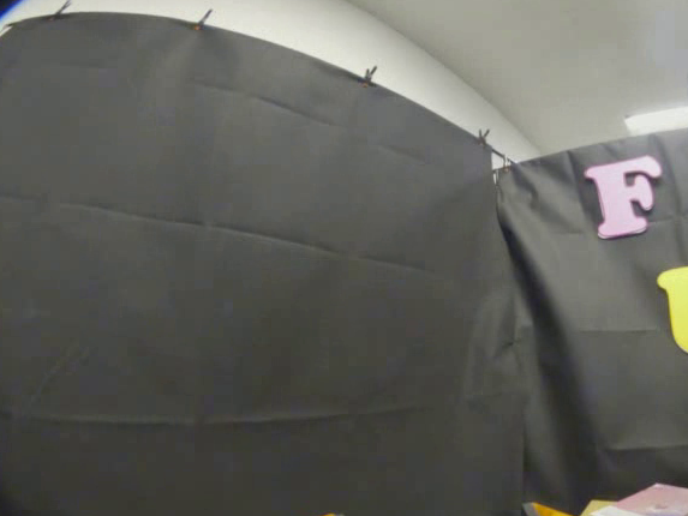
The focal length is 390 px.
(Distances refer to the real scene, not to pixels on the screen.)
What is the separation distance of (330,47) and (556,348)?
5.697 ft

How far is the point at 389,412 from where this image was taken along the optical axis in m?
0.774

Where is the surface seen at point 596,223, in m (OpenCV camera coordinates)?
(0.866, -0.168, 1.130)

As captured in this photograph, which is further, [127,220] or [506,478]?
[506,478]

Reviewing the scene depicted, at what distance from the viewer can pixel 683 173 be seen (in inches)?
36.46

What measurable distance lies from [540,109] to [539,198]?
2003 mm

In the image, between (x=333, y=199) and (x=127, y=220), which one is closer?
(x=127, y=220)

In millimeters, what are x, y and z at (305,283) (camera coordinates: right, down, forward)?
(-78, 57, 767)

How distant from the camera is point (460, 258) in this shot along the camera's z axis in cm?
112.6

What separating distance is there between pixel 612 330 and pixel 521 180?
2.580 ft

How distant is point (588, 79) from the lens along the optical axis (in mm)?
2183

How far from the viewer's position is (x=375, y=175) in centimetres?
99.9

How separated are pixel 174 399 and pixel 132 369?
0.089m

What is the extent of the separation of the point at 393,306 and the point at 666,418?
2.843 feet

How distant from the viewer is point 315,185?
866 millimetres

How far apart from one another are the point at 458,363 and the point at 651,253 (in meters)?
0.762

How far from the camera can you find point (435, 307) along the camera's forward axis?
3.205 ft

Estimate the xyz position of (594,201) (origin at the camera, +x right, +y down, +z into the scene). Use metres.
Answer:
(0.889, -0.271, 1.166)

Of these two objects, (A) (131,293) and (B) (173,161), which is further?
(B) (173,161)

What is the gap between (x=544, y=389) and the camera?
1011 millimetres

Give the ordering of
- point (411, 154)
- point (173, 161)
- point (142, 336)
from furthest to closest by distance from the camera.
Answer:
point (411, 154), point (173, 161), point (142, 336)

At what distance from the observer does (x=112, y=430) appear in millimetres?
461

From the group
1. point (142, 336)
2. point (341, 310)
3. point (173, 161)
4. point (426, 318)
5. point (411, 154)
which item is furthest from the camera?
point (411, 154)
